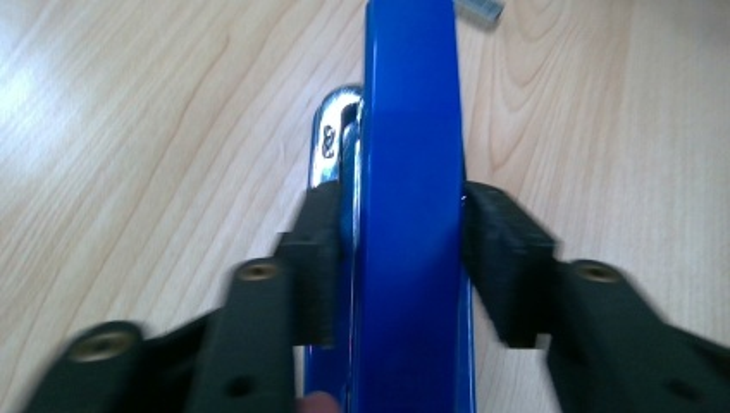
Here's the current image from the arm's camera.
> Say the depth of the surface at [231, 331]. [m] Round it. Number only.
0.06
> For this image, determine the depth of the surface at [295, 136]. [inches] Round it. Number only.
6
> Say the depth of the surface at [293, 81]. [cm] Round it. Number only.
16
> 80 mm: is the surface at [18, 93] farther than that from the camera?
Yes
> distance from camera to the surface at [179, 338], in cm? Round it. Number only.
6
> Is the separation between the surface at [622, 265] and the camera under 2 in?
No
